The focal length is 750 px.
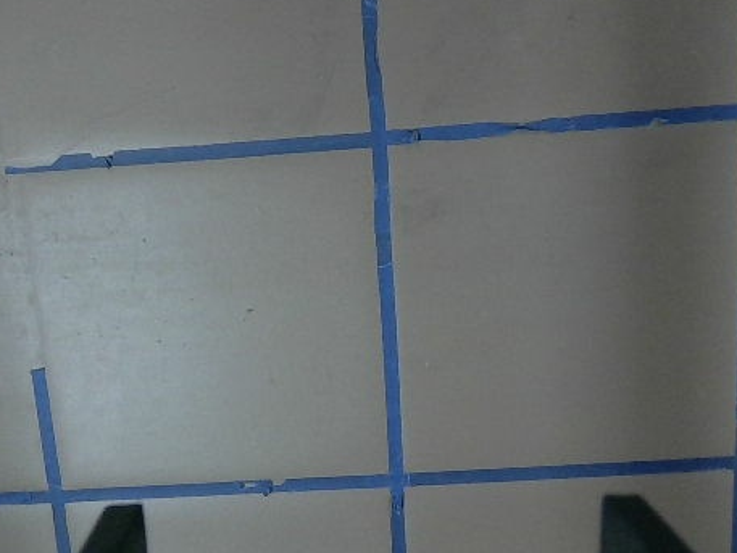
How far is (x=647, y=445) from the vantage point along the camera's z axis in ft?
1.767

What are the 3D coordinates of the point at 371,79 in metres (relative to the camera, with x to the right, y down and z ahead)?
(0.002, -0.127, 0.481)

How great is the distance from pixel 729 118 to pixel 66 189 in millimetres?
435

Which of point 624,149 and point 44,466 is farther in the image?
point 44,466

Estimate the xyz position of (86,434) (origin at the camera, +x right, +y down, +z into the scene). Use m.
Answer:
(-0.201, 0.113, 0.524)

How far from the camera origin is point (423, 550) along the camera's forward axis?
1.808ft

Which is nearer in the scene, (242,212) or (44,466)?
(242,212)

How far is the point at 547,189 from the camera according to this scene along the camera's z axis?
0.499m

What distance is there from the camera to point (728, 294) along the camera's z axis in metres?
0.518

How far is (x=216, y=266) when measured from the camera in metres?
0.503

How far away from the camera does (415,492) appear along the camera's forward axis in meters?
0.542

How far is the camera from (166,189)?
0.491 meters

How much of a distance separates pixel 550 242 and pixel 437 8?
169 mm

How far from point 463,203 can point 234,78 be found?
171 mm

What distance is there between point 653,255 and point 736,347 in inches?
3.40

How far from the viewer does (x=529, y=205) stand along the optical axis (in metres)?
0.501

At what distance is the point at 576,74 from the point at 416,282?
0.552ft

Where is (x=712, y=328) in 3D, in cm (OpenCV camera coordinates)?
(23.0, 3.4, 52.2)

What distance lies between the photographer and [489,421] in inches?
20.93

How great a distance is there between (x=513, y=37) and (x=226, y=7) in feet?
0.603

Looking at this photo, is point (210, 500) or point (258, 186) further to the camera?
point (210, 500)
